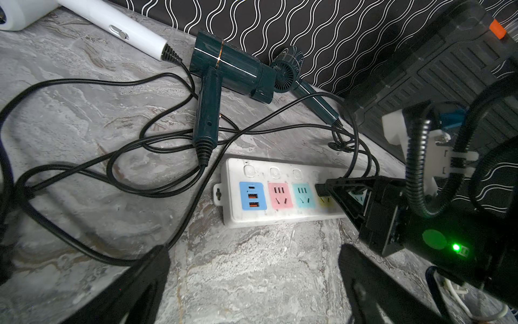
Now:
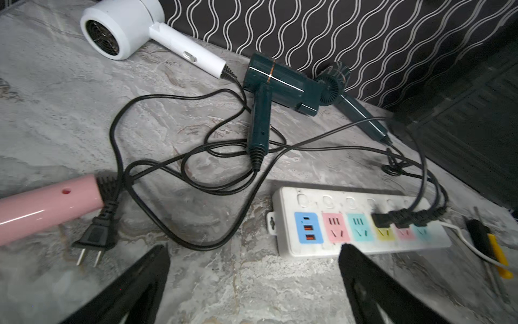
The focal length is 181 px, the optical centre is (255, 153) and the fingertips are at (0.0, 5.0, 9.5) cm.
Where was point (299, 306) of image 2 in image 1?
[252, 302]
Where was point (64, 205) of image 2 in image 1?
out of view
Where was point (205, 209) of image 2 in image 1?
[143, 216]
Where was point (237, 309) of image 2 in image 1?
[182, 322]
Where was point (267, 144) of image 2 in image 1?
[215, 135]
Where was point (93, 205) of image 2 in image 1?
out of view
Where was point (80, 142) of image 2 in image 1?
out of view
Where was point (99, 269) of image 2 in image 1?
out of view
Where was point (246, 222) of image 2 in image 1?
[194, 223]
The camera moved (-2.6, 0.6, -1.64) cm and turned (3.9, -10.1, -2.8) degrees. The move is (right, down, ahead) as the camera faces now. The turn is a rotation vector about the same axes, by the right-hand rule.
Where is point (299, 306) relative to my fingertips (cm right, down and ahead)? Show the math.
In image 1: (252, 302)
Lens distortion: small
Without the rotation = (252, 302) rotated by (-3.9, 10.1, 2.8) degrees = (277, 326)
Parallax in x = 277 - 299 = -22 px
Pixels from centre = 277 - 255 = 22 px
Depth = (focal length * move right - pixels from centre * move ahead) / parallax = (181 * (-2.6) - 22 * (-1.64)) / (-22) = (-470.6 - (-36.08)) / (-22) = -434.52 / (-22) = 19.8 cm
Right of the camera ~ 4.8 cm
Down from the camera ~ 15.8 cm
From the fingertips = (right, down, depth) - fingertips = (4.8, 15.8, 19.8) - (0.0, 5.0, 9.5) = (4.8, 10.8, 10.3) cm
Is that point where the fingertips would close? no
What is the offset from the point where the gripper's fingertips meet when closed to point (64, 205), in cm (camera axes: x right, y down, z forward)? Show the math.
In image 1: out of view, so can't triangulate
Depth ~ 15.1 cm
Right of the camera = (x - centre x) * depth / focal length = (64 - 255) * 15.1 / 181 = -15.9 cm
Down from the camera = (y - centre y) * depth / focal length = (205 - 153) * 15.1 / 181 = 4.3 cm
From the fingertips = (right, down, depth) - fingertips = (-15.9, 4.3, 15.1) - (0.0, 5.0, 9.5) = (-15.9, -0.7, 5.6) cm
Is that point where the fingertips would close? no
